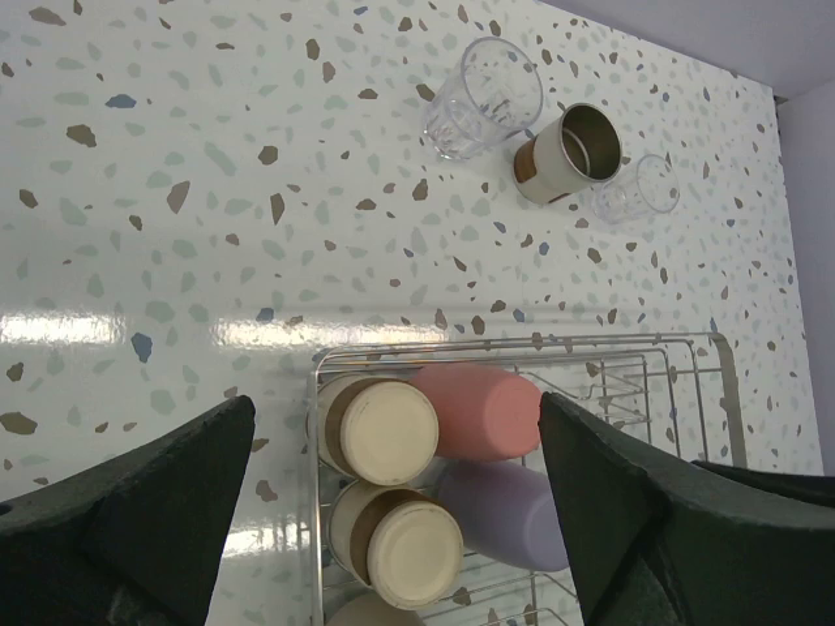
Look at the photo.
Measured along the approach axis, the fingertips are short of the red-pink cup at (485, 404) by 9.5 cm.
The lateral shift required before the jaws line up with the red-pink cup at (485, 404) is 4.7 cm right.
